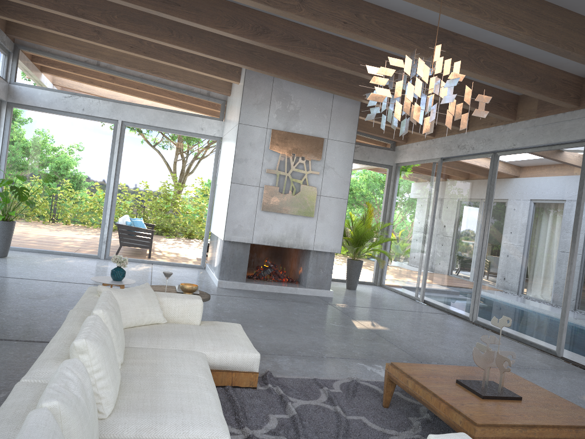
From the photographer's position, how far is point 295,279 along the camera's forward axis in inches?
371

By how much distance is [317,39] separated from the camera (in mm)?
6627

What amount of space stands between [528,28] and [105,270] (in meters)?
6.99

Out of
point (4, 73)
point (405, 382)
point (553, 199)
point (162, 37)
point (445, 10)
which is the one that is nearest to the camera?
point (405, 382)

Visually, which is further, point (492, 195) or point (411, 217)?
point (411, 217)

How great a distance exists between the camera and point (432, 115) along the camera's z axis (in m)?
2.93

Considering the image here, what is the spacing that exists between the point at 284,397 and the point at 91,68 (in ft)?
26.6

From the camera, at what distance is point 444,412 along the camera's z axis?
9.94 ft

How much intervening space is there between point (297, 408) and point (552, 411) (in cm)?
163

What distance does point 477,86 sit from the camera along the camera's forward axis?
286 inches

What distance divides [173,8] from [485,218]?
18.3ft

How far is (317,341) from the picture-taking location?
18.2 feet

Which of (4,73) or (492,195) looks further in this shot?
(4,73)

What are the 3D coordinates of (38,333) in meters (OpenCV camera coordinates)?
(-2.26, 1.02, 4.52)

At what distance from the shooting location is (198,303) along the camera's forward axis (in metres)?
4.41

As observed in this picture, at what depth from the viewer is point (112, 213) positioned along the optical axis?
32.0 ft

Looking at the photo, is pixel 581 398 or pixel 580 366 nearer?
pixel 581 398

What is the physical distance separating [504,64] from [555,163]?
1698mm

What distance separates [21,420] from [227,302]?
5.34 metres

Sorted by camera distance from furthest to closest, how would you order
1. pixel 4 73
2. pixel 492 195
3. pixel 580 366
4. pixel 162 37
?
pixel 4 73
pixel 492 195
pixel 162 37
pixel 580 366

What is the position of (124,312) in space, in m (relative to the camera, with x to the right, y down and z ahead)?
(-1.29, 0.72, 3.89)

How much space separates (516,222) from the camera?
743cm

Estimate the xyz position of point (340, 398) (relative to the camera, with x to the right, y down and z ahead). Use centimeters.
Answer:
(37, 136, 385)
